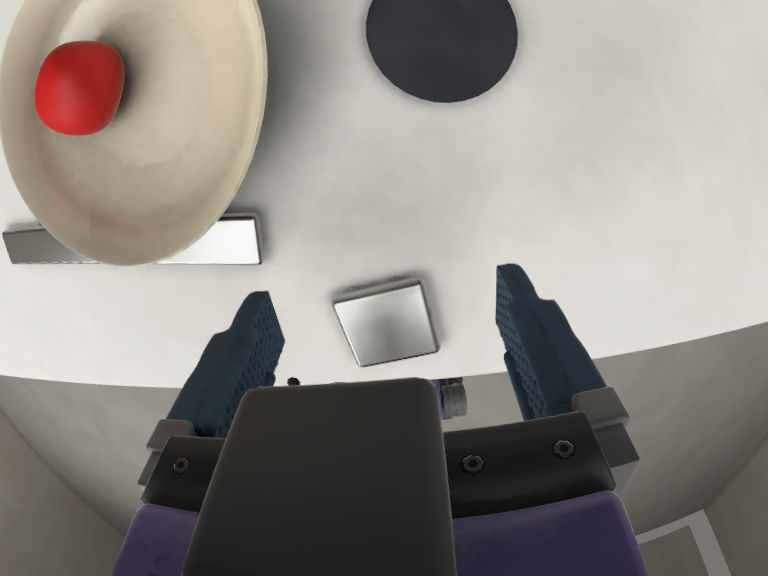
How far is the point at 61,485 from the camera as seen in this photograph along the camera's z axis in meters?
2.260

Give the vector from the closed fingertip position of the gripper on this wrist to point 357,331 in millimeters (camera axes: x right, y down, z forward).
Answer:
(-16, 18, 63)

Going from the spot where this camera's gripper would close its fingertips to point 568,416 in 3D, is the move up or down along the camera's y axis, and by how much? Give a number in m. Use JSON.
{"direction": "down", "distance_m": 0.019}

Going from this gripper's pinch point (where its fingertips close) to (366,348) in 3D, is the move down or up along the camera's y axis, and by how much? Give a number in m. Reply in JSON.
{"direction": "down", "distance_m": 0.029}

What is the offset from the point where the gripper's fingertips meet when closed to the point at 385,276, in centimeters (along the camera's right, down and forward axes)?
(0.1, -1.4, 5.4)

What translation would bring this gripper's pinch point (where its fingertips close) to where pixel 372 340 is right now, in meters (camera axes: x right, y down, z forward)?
(-0.007, 0.024, 0.066)

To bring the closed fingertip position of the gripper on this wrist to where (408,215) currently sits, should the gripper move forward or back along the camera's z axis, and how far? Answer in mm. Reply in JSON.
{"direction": "forward", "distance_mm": 35}

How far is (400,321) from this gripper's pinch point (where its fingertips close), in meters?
0.060

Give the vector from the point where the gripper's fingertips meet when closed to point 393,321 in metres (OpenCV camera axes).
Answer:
(0.006, 0.012, 0.059)

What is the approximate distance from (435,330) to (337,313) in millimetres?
59

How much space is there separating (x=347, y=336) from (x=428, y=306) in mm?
52

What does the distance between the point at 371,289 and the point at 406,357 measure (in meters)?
0.052

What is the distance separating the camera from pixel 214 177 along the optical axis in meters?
0.166

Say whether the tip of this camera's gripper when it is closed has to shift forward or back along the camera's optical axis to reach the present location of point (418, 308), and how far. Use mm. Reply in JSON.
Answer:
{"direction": "forward", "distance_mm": 54}

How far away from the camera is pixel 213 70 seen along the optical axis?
14.6cm

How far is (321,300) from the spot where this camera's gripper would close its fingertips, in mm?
73

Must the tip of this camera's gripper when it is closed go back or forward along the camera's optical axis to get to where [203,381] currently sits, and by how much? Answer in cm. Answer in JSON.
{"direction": "back", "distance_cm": 5.2}

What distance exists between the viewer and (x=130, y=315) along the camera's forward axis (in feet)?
0.760

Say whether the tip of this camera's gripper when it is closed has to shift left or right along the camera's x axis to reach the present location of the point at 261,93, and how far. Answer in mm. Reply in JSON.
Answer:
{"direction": "left", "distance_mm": 45}

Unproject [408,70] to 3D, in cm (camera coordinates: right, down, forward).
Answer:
(1.1, -9.8, 15.0)
